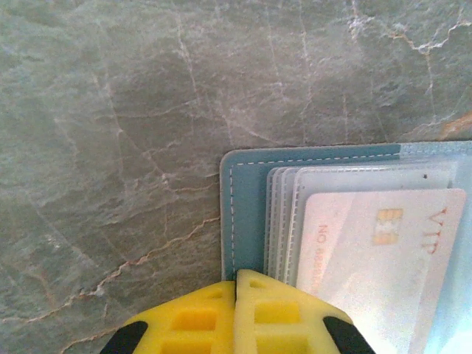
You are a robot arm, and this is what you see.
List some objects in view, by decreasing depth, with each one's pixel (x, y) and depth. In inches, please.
white VIP card: [380, 258]; 3.7 in
blue card holder: [243, 173]; 3.4 in

